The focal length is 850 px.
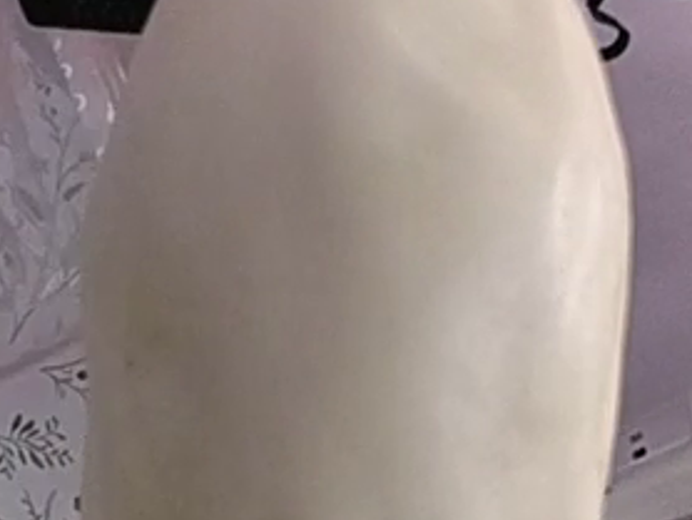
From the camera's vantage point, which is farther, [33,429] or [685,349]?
[685,349]

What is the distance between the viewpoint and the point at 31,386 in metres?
0.433

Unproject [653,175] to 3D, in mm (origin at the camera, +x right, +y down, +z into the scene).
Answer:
(225, -63, 593)

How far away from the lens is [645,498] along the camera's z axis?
0.420 m

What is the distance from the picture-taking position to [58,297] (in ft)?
1.582

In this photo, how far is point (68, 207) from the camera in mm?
528

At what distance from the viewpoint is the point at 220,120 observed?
0.061m

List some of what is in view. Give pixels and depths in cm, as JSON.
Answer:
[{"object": "radish", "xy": [357, 391], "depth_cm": 6.1}]

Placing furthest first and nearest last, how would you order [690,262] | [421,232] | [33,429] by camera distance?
[690,262] → [33,429] → [421,232]

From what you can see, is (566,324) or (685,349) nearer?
(566,324)

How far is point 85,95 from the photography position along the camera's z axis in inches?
23.82

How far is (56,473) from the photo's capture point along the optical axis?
16.32 inches

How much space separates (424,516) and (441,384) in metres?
0.010

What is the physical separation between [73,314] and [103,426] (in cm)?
43.9

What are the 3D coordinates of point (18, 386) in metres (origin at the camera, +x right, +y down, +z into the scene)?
(-0.175, 0.067, 0.427)

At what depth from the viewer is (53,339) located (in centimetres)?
46.3
